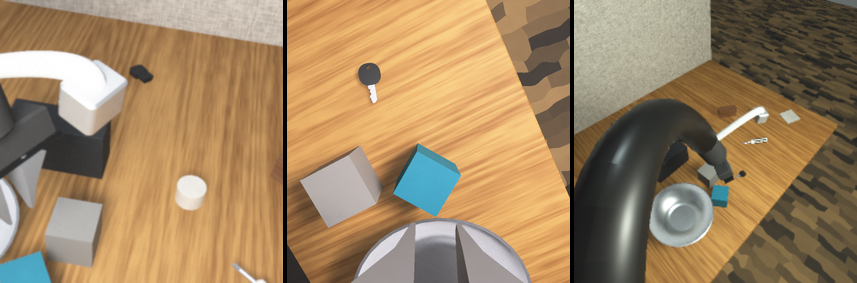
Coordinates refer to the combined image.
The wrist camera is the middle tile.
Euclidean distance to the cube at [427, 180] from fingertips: 121 mm
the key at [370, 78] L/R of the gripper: left
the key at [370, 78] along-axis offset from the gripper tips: 181 mm
